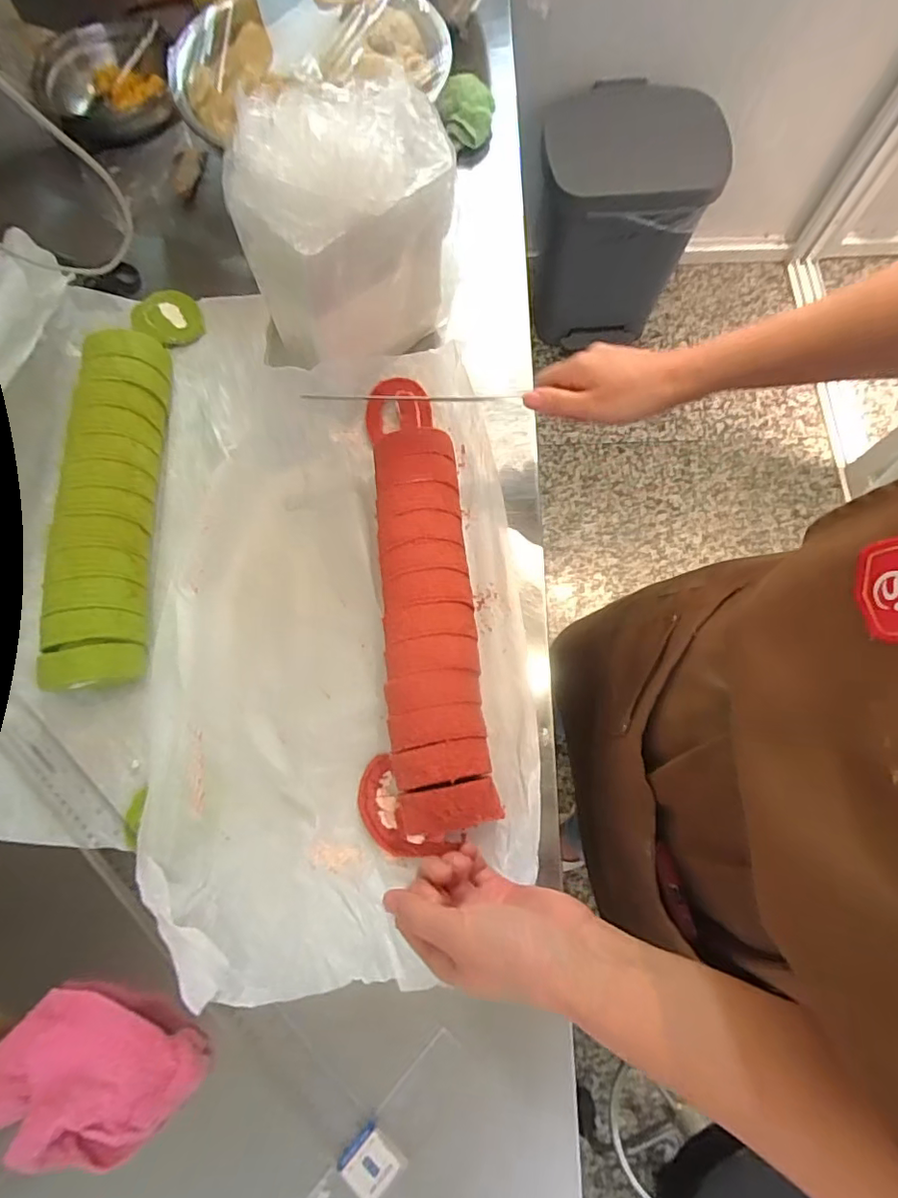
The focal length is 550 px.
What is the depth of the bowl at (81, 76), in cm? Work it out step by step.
Opposite edges: (30, 84), (166, 84)
Physical span ≈ 17.9 cm
Apparent span = 166 - 30 = 136 px
Distance = focal length * physical span / apparent span = 550 * 17.9 / 136 = 72.4 cm
